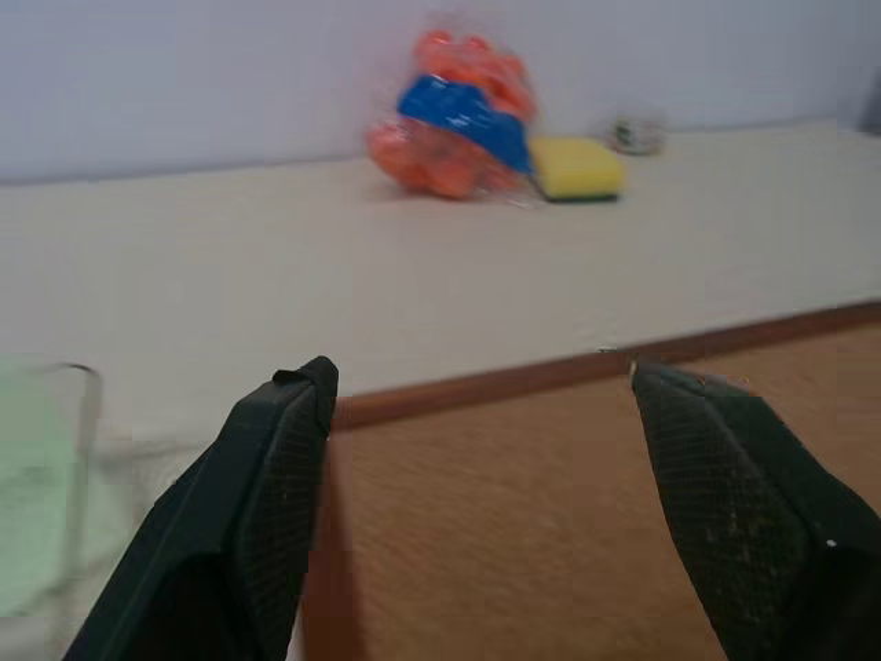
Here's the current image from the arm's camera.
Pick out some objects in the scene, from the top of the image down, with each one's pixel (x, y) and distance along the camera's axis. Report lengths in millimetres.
small tin can: [643, 132]; 603 mm
orange bag: [419, 156]; 438 mm

